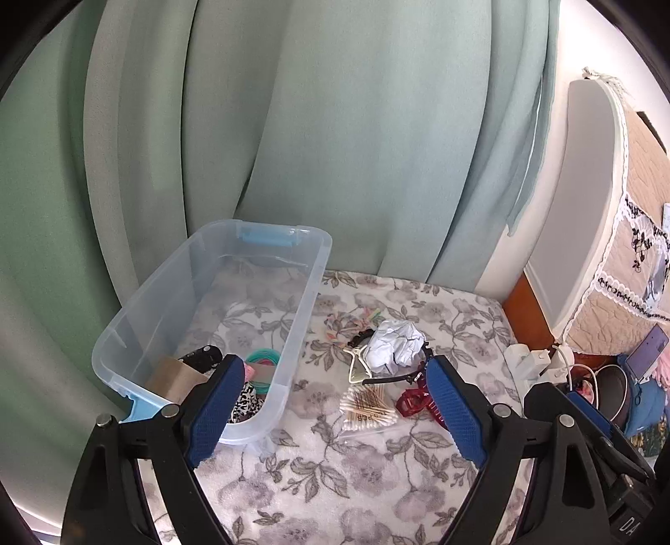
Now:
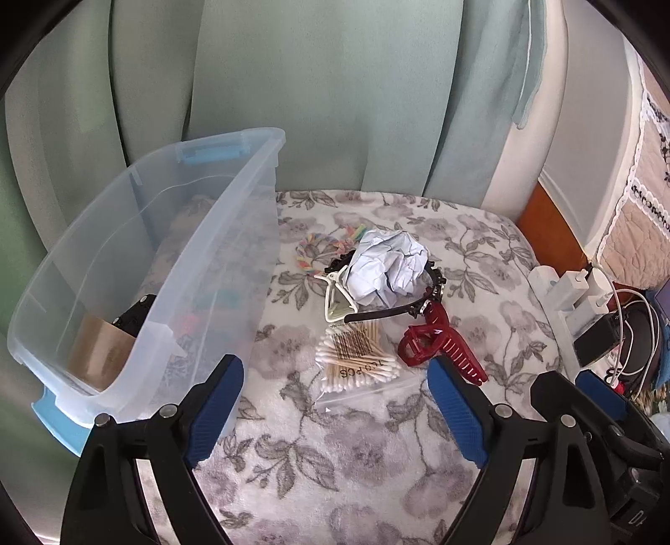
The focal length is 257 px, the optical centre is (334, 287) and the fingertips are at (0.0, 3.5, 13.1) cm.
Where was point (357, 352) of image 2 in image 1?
[369, 405]
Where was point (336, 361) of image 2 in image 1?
[354, 409]
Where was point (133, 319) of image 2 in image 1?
[196, 362]
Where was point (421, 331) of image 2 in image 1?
[414, 393]
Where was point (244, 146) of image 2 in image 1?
[297, 239]
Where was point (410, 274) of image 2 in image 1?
[410, 353]
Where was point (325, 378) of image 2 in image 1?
[346, 421]
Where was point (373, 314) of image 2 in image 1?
[382, 380]
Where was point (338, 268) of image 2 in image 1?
[360, 344]
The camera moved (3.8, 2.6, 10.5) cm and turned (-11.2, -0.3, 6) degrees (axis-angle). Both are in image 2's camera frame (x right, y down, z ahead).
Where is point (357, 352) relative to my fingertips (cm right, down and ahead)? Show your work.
Match in image 1: (369, 405)
Lens distortion: too large to triangulate
Depth by eye ≈ 22.3 cm
Right of the camera ≈ 2.1 cm
Down from the camera ≈ 5.8 cm
Offset = (right, down, depth) - fingertips = (2.1, 5.8, 22.3) - (0.0, 3.5, 13.1) = (2.1, 2.3, 9.2) cm
Between the fingers? no
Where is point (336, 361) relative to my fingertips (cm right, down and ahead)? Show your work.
Match in image 1: (354, 409)
Lens distortion: too large to triangulate
Depth by eye ≈ 21.8 cm
Right of the camera = (x - centre x) · depth / focal length = (336 - 334) · 21.8 / 257 = 0.2 cm
Down from the camera = (y - centre y) · depth / focal length = (361 - 287) · 21.8 / 257 = 6.3 cm
Offset = (right, down, depth) - fingertips = (0.2, 6.3, 21.8) - (0.0, 3.5, 13.1) = (0.2, 2.8, 8.7) cm
Between the fingers? no
